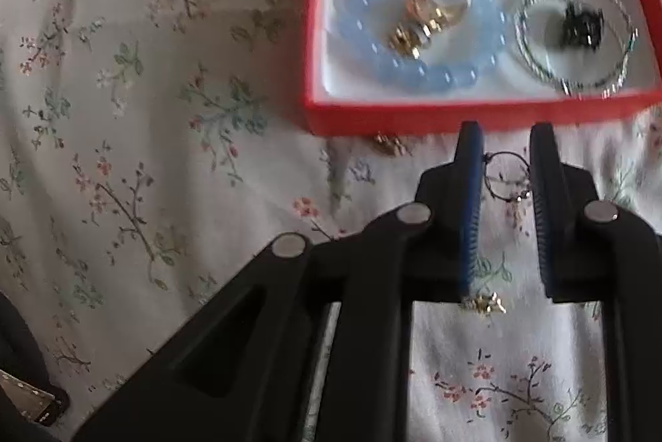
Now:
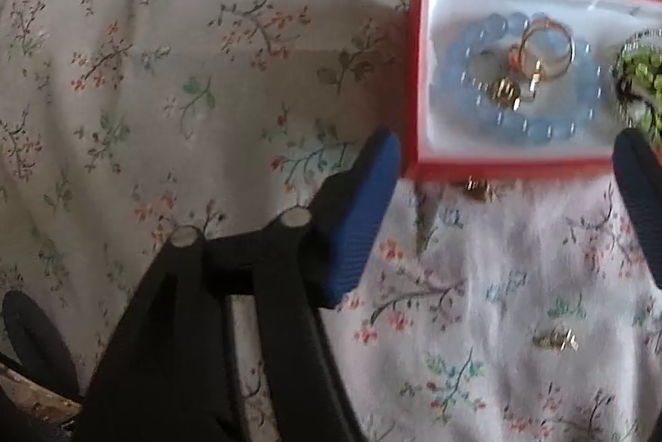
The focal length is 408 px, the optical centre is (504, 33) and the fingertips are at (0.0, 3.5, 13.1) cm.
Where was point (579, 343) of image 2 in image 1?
[507, 307]
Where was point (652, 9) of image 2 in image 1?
out of view
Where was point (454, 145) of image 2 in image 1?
[352, 92]
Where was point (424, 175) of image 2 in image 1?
[329, 127]
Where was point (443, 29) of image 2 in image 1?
out of view
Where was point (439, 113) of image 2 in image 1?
[336, 61]
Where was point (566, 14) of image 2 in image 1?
out of view
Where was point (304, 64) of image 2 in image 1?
[220, 25]
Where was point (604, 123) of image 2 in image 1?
[509, 70]
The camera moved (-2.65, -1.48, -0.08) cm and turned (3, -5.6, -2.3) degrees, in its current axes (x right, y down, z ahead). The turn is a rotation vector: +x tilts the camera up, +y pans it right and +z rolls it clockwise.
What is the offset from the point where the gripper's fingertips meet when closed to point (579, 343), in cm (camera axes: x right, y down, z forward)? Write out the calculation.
Same point in image 1: (507, 307)
Lens distortion: too large to triangulate
Estimated depth ≈ 16.3 cm
Right of the camera ≈ 3.9 cm
Down from the camera ≈ 16.0 cm
From the fingertips = (right, down, depth) - fingertips = (3.9, 16.0, 16.3) - (0.0, 3.5, 13.1) = (3.9, 12.5, 3.2) cm
If I closed now, would that point be between the fingertips? no
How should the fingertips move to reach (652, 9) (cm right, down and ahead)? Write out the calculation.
Same point in image 1: out of view, so can't triangulate
Estimated depth ≈ 21.5 cm
Right of the camera ≈ 8.2 cm
Down from the camera ≈ -1.3 cm
From the fingertips = (right, down, depth) - fingertips = (8.2, -1.3, 21.5) - (0.0, 3.5, 13.1) = (8.2, -4.8, 8.4) cm
If I closed now, would that point be between the fingertips? no
